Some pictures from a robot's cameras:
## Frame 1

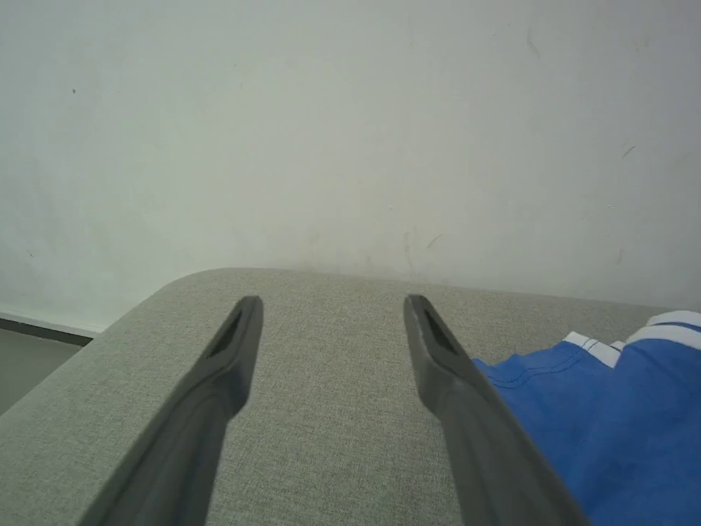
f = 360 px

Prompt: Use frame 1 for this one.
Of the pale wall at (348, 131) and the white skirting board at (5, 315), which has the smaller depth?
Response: The pale wall

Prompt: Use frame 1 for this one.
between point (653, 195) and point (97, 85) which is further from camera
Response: Point (97, 85)

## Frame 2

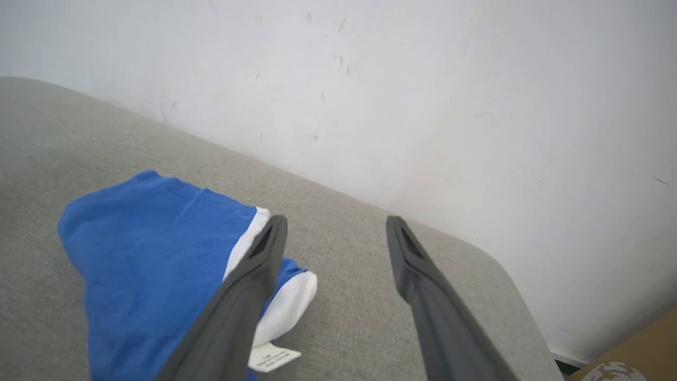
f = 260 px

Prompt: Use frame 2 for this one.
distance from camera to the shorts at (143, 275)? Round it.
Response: 19 centimetres

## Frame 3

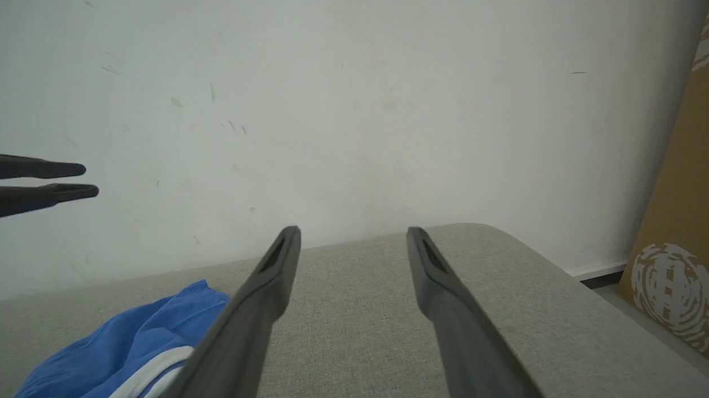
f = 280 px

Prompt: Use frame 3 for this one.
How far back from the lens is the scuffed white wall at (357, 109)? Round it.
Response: 50 centimetres

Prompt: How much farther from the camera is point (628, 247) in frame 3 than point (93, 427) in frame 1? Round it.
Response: 46 centimetres

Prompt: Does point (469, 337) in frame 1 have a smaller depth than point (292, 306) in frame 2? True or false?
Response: False

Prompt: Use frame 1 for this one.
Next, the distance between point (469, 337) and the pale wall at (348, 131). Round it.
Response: 29 centimetres

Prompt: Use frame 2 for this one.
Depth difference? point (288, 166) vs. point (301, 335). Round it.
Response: 40 centimetres

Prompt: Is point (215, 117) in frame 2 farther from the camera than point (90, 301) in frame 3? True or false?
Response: True

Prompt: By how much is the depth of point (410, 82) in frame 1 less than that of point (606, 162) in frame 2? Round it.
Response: 7 centimetres

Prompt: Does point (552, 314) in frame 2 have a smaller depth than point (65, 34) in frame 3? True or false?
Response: False

